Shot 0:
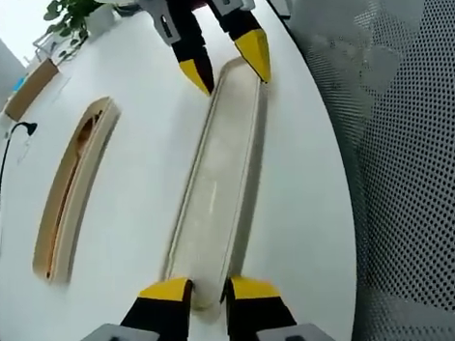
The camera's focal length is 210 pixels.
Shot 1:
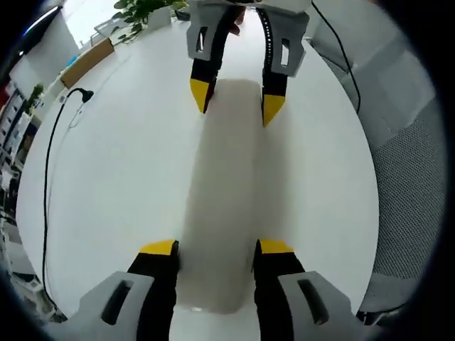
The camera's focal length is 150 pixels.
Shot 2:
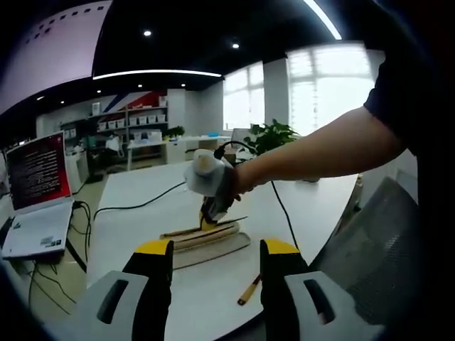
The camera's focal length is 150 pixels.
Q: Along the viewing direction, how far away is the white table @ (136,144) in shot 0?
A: approximately 7.7 inches
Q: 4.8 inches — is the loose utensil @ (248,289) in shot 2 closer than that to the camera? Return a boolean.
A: false
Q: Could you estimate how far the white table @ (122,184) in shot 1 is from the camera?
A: approximately 5.7 inches
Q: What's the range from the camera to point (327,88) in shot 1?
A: approximately 7.6 inches
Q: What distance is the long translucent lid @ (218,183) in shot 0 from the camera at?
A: approximately 5.9 inches
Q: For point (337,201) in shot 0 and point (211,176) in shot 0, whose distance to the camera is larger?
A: point (211,176) in shot 0
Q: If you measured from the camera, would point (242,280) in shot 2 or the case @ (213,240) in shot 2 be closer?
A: point (242,280) in shot 2
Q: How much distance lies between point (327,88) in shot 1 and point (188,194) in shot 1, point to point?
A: approximately 11.6 inches
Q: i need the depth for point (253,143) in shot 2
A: approximately 43.5 inches
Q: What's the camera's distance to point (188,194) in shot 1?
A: approximately 5.4 inches
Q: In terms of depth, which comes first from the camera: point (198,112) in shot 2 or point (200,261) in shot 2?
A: point (200,261) in shot 2
